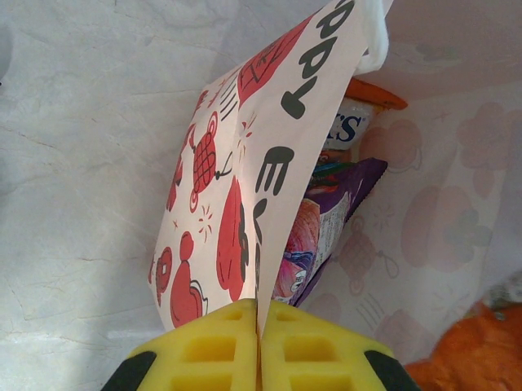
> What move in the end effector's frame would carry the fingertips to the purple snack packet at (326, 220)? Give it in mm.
right 40, down 20 and forward 91
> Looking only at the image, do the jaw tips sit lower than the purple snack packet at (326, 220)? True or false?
true
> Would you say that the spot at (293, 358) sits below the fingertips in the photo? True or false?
true
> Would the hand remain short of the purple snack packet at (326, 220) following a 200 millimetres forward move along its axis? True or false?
false
